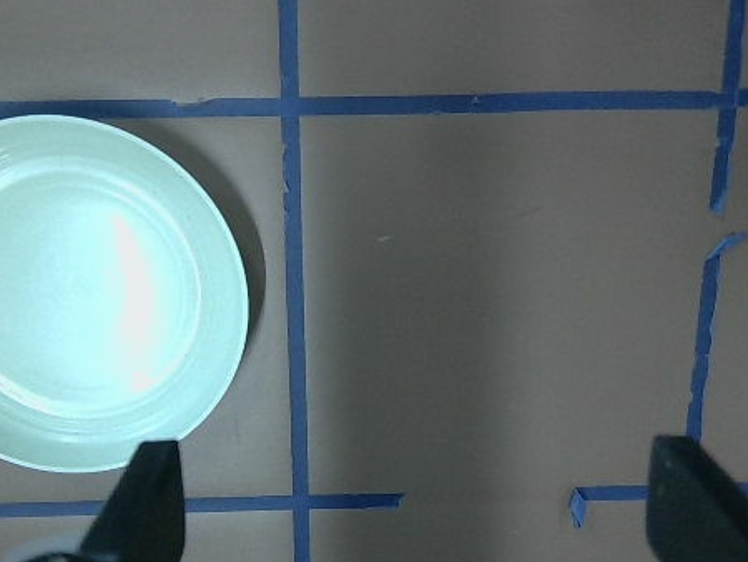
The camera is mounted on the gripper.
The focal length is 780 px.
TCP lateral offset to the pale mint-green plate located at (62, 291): Left by 0.185 meters
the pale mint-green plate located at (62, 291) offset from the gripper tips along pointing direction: 0.276 meters
